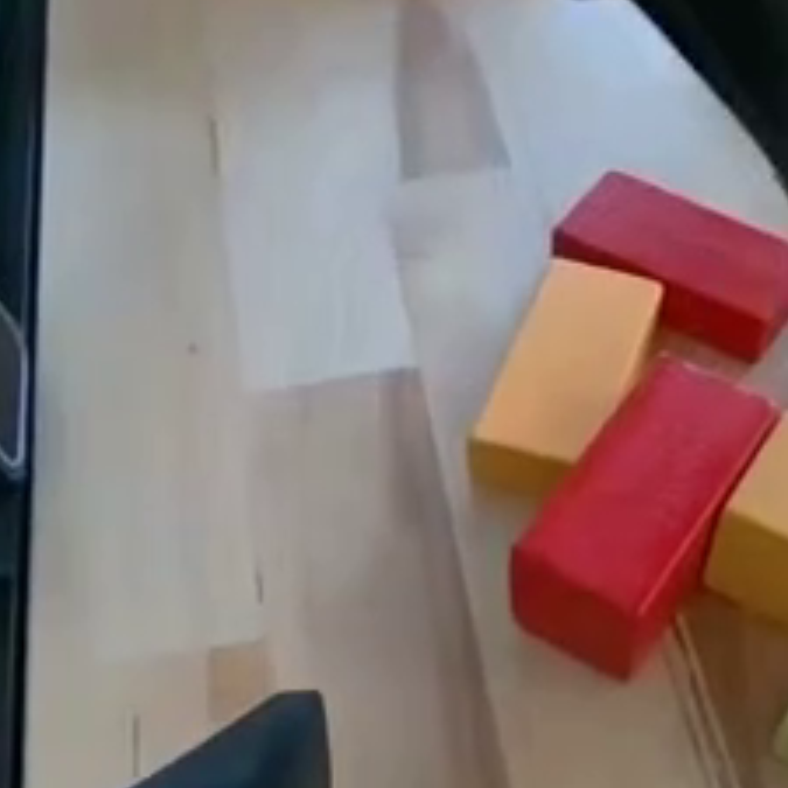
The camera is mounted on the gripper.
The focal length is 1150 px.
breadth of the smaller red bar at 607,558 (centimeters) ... 3.1
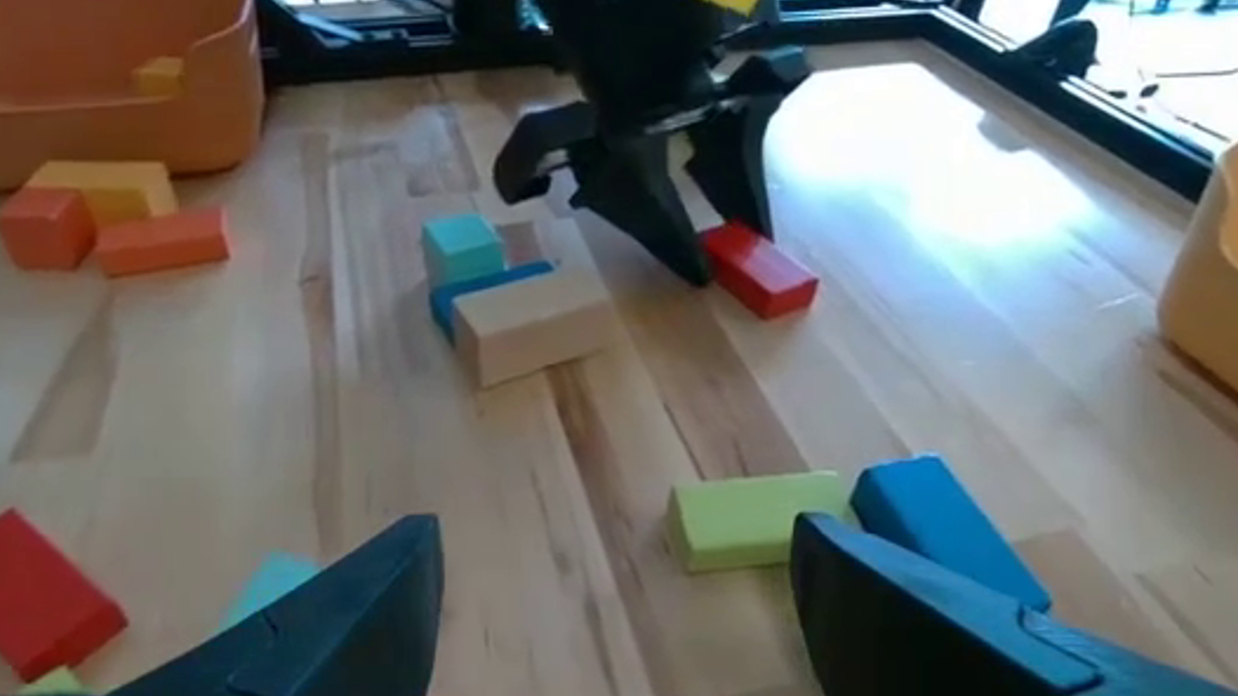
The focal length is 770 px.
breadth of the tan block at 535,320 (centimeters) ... 3.6
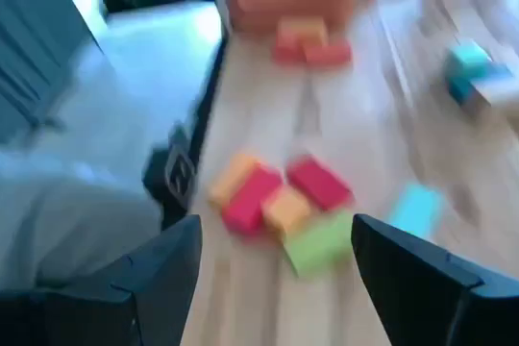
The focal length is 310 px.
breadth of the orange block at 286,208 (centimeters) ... 3.6
